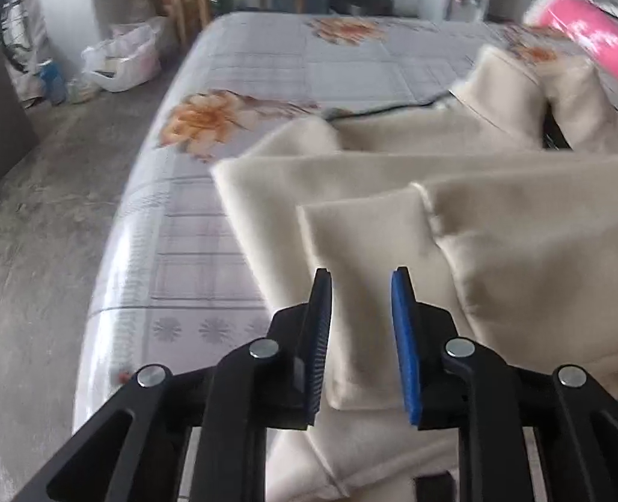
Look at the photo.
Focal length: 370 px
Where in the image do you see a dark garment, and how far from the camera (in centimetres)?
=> no dark garment in this image
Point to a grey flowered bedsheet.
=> 252,88
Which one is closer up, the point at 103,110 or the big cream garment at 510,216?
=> big cream garment at 510,216
